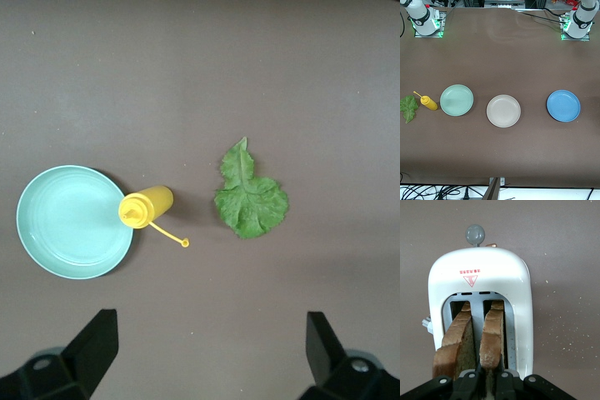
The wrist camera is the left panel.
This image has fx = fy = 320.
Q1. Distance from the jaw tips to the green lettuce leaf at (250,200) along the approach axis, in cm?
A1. Roughly 39.5 cm ahead of the tips.

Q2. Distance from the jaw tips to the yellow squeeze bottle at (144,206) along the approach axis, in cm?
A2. Roughly 25.6 cm ahead of the tips.

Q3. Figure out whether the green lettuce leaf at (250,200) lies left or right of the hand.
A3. Going by the photo, right.

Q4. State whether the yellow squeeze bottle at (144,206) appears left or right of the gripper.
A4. It's left for the yellow squeeze bottle at (144,206).

